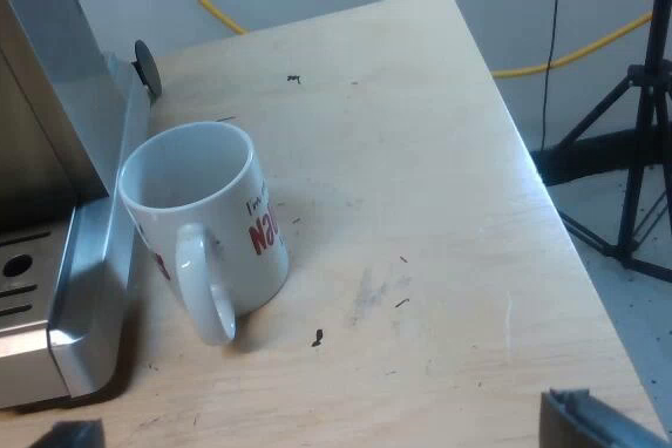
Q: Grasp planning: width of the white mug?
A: Just about 78mm.
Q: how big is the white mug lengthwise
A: It's 123mm long.
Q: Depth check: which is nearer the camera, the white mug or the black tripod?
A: That's the white mug.
